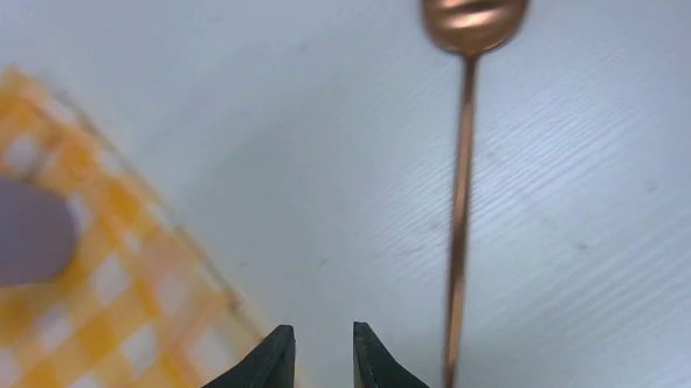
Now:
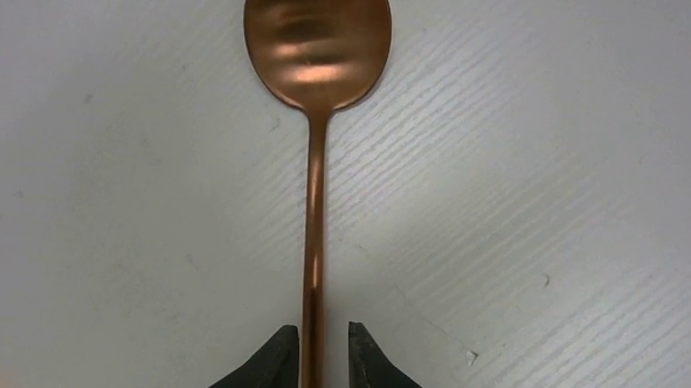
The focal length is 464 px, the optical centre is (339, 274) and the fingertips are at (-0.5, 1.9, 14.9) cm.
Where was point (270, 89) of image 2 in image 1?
[434, 37]
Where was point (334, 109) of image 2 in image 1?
[484, 50]
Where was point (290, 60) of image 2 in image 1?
[451, 9]
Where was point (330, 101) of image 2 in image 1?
[480, 44]
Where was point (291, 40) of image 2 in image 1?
out of view
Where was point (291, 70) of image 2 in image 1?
[451, 18]
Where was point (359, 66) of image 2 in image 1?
[505, 11]
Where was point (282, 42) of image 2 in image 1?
out of view
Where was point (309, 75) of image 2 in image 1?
[465, 21]
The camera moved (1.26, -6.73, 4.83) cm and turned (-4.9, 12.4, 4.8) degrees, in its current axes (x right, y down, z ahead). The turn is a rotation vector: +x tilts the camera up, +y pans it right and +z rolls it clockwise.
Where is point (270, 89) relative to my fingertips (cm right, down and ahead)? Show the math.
In image 1: (434, 37)
Lens distortion: small
Corrected for the turn = (434, 37) rotated by (4.9, -12.4, -4.8) degrees = (312, -14)
Parallax in y = -14 - 89 = -103 px
Pixels from centre = -14 - 274 = -288 px
Depth = (focal length × move down - pixels from centre × move ahead) / parallax = (464 × (-6.73) - (-288) × 4.83) / (-103) = (-3122.72 - (-1391.04)) / (-103) = -1731.68 / (-103) = 16.8 cm
Right of the camera = (x - centre x) × depth / focal length = (270 - 339) × 16.8 / 464 = -2.5 cm
Down from the camera = (y - centre y) × depth / focal length = (89 - 274) × 16.8 / 464 = -6.7 cm
Offset = (right, down, depth) - fingertips = (-2.5, -6.7, 16.8) - (-0.5, 1.9, 14.9) = (-2.0, -8.6, 1.9) cm
Would the fingertips close on that exact spot? no
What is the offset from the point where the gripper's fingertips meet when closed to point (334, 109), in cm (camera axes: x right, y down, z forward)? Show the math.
In image 1: (484, 50)
Lens distortion: small
Corrected for the turn = (484, 50) rotated by (4.9, -12.4, -4.8) degrees = (363, 1)
Parallax in y = 1 - 109 = -108 px
Pixels from centre = 1 - 274 = -273 px
Depth = (focal length × move down - pixels from centre × move ahead) / parallax = (464 × (-6.73) - (-273) × 4.83) / (-108) = (-3122.72 - (-1318.59)) / (-108) = -1804.13 / (-108) = 16.7 cm
Right of the camera = (x - centre x) × depth / focal length = (334 - 339) × 16.7 / 464 = -0.2 cm
Down from the camera = (y - centre y) × depth / focal length = (109 - 274) × 16.7 / 464 = -5.9 cm
Offset = (right, down, depth) - fingertips = (-0.2, -5.9, 16.7) - (-0.5, 1.9, 14.9) = (0.3, -7.8, 1.8) cm
Would the fingertips close on that exact spot? no
